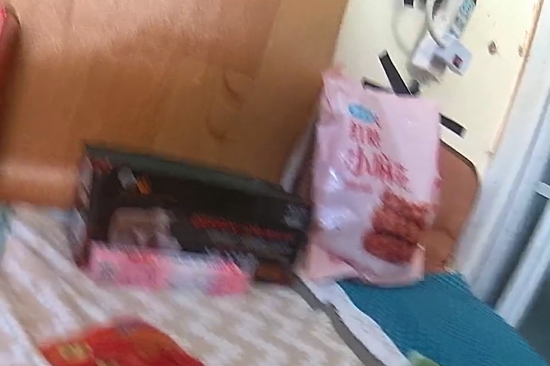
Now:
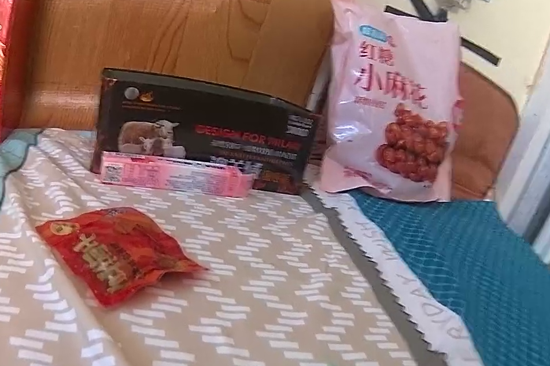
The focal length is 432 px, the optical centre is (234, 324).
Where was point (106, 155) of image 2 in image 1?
[96, 249]
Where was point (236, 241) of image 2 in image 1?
[255, 356]
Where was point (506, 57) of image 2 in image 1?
[469, 126]
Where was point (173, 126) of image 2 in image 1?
[171, 221]
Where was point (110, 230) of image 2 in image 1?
[132, 355]
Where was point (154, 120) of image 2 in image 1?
[148, 210]
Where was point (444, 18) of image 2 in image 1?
[417, 91]
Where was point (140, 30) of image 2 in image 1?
[118, 100]
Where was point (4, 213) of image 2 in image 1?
out of view
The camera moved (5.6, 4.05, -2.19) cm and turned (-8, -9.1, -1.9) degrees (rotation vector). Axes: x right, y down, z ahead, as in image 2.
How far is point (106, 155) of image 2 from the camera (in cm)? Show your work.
In image 1: (96, 249)
Lens distortion: too large to triangulate
Estimated depth ≈ 31.9 cm
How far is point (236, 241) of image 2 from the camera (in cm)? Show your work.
In image 1: (255, 356)
Lens distortion: small
Without the rotation = (255, 356) rotated by (8, 9.1, 1.9) degrees = (325, 297)
Parallax in x = 325 - 236 = 89 px
Pixels from centre = 325 - 234 = 91 px
Depth = (focal length * move right - pixels from centre * move ahead) / parallax = (432 * 5.6 - 91 * (-2.19)) / 89 = (2419.2 - (-199.29)) / 89 = 2618.49 / 89 = 29.4 cm
